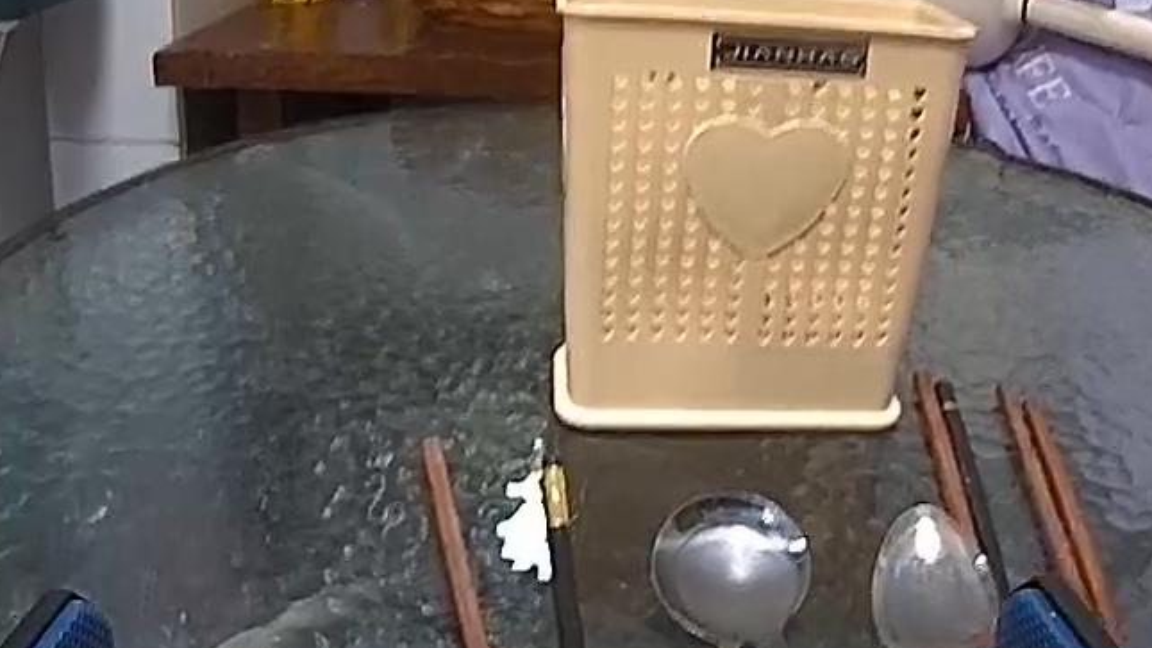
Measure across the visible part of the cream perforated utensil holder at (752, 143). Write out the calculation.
Actual size ≈ 13.2 cm
Opposite edges: (565, 202), (935, 207)
Size in pixels = √((935 − 565)² + (207 − 202)²) = 370 px
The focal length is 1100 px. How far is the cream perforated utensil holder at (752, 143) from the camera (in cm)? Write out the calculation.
Depth = focal length × actual size / size in pixels = 1100 × 13.2 / 370 = 39.2 cm
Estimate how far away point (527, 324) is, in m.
0.49
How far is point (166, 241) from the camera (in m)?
0.57
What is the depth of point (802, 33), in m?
0.35
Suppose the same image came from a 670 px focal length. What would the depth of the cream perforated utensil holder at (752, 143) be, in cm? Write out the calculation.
Depth = focal length × actual size / size in pixels = 670 × 13.2 / 370 = 23.9 cm
